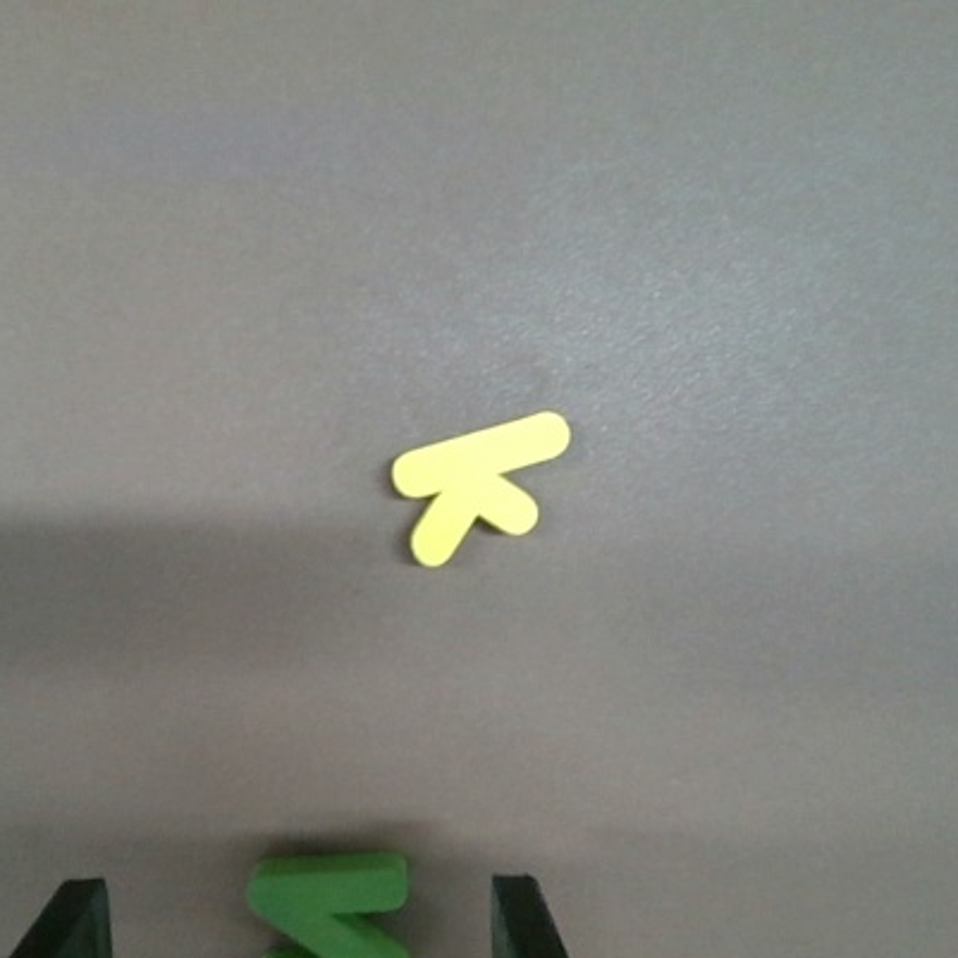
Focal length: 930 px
**Which lateral direction should the end effector move to line up with the yellow letter near <483, 486>?
A: right
B: left**
A

**Down or up — which way should the gripper shift in the frame to retreat from the green zigzag letter near <335, 925>?
A: down
B: up**
B

**Which horizontal direction in the frame leads the green zigzag letter near <335, 925> to the yellow letter near <483, 486>?
A: left
B: right**
B

**From the green zigzag letter near <335, 925>, which vertical direction in the image leads to the yellow letter near <483, 486>? Select up or down.
A: down
B: up**
B

